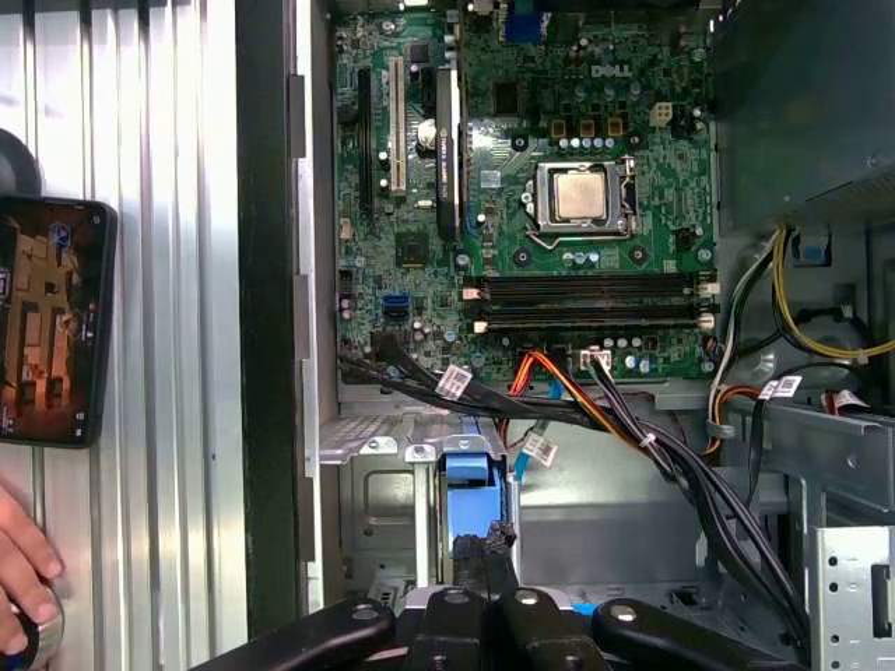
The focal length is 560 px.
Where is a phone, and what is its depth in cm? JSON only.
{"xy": [58, 322], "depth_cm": 36.5}
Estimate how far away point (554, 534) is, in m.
0.37
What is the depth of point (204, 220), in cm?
37.6
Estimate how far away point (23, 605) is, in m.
0.35
